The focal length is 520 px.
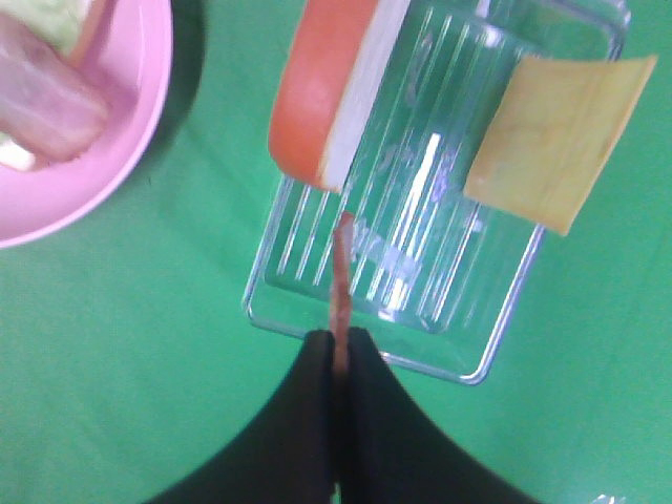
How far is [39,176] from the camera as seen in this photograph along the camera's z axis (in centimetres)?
26.7

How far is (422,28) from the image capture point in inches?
11.25

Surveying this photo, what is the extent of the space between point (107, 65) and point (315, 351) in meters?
0.221

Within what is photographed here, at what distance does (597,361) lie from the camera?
0.348 meters

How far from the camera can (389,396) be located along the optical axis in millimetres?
88

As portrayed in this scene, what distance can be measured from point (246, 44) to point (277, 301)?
0.470ft

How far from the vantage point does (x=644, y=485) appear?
0.372 metres

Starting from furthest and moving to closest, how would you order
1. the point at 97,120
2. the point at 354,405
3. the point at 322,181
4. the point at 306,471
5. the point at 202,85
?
1. the point at 202,85
2. the point at 97,120
3. the point at 322,181
4. the point at 354,405
5. the point at 306,471

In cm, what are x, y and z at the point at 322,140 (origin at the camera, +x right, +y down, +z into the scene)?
(-0.4, -2.9, 16.1)

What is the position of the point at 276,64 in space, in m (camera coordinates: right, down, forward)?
(-0.032, -0.090, 0.280)

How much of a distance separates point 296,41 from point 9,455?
0.975 feet

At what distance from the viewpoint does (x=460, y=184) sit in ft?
1.007

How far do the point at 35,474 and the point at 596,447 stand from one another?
0.357m

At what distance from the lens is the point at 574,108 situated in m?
0.260

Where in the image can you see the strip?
(341, 289)

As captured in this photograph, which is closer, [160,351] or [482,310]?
[160,351]

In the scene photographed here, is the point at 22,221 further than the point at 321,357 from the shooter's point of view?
Yes

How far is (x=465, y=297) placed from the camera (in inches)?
12.72
